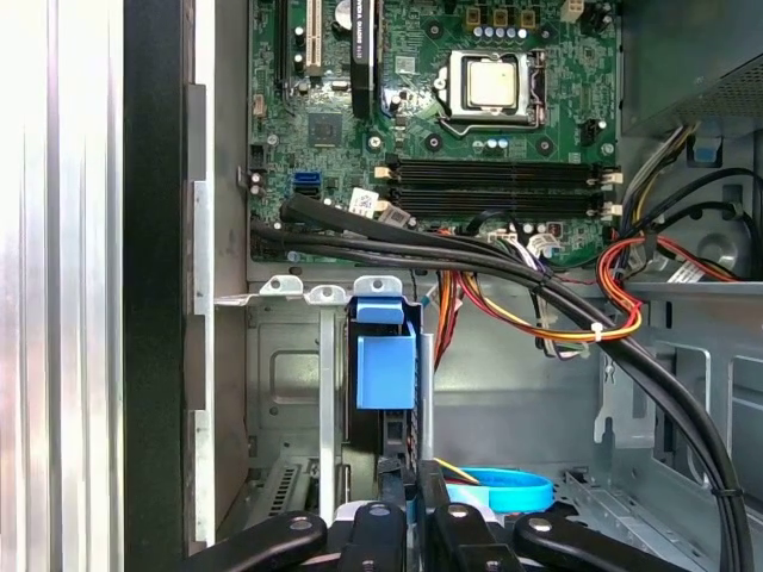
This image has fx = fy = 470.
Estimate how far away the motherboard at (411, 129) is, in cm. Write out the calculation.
Real size ≈ 24.6 cm
Endpoints: (251, 127), (616, 132)
Size in the image = sqrt((616 - 251)^2 + (132 - 127)^2) = 365 px
Distance from the camera = focal length * real size / size in the image = 470 * 24.6 / 365 = 31.7 cm
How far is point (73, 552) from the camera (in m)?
0.322
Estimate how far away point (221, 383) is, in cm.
25.9
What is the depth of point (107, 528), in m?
0.323
